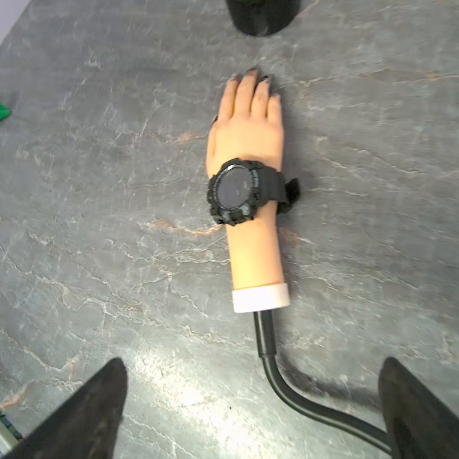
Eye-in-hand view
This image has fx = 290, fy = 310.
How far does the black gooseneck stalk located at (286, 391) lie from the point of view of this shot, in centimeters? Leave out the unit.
23.1
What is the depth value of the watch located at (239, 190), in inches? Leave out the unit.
9.4
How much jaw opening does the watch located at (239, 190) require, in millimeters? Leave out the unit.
68
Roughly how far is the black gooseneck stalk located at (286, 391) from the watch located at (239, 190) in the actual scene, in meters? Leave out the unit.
0.156
